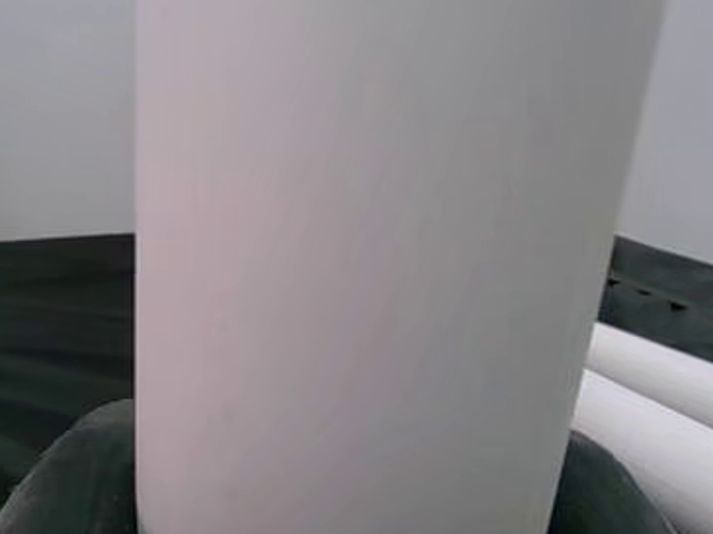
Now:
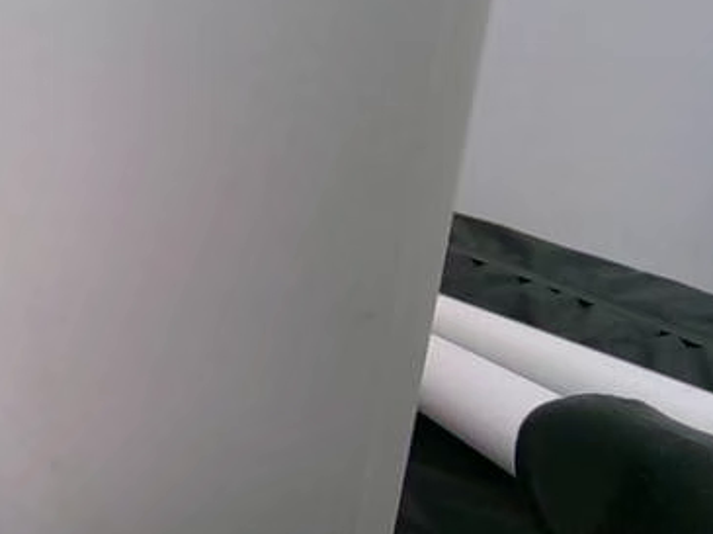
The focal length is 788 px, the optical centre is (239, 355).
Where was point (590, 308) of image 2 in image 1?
[684, 311]
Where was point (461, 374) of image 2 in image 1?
hidden
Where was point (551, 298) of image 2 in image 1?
[641, 300]
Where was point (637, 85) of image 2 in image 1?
out of view
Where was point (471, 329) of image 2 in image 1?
hidden
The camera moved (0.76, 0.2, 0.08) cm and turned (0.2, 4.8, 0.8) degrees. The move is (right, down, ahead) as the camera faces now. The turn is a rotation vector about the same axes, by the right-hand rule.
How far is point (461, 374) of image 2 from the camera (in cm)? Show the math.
In image 1: hidden, so can't triangulate
Depth by eye ≈ 29.8 cm
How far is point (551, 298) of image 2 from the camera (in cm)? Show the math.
In image 1: (641, 300)
Lens distortion: small
With the camera's turn undone = (641, 300) rotated by (-0.2, -4.8, -0.8) degrees = (560, 300)
Disparity in x = 560 - 551 = 9 px, too small to triangulate
Depth by eye ≈ 50.6 cm
